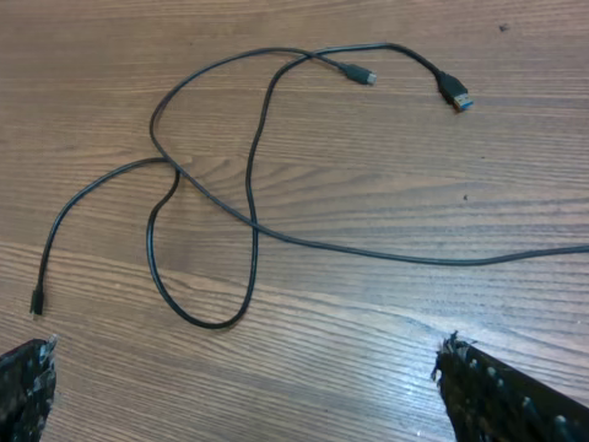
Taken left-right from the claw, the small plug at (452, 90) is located 18.8 centimetres right.
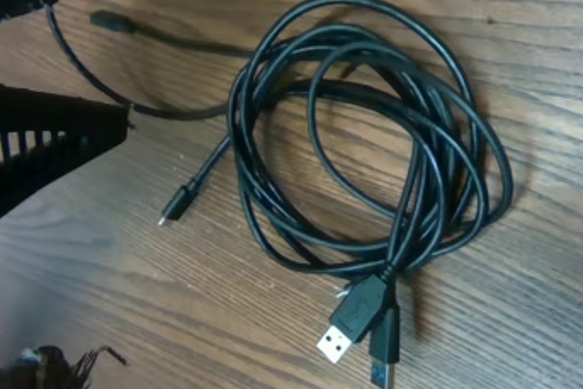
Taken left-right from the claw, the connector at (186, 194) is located 10.1 centimetres left.
